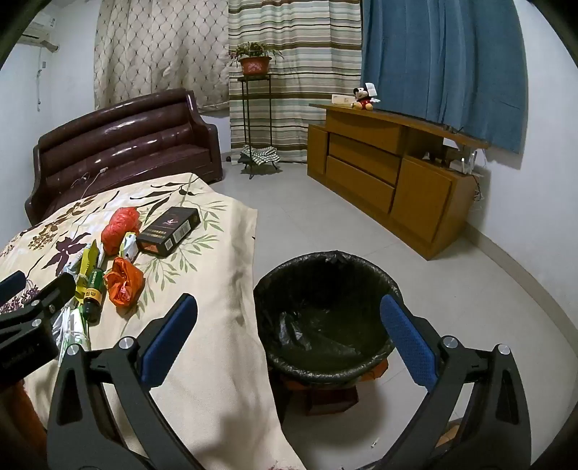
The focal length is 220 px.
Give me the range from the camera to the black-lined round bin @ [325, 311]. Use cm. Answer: About 44.5 centimeters.
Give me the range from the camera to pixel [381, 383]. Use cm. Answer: About 58.7 centimeters.
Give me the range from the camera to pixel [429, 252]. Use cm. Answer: About 106.2 centimeters.
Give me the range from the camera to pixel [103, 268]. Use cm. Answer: About 22.6 centimeters.
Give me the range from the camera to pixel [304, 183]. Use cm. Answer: About 191.2 centimeters.
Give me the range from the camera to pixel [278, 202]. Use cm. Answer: About 163.4 centimeters.
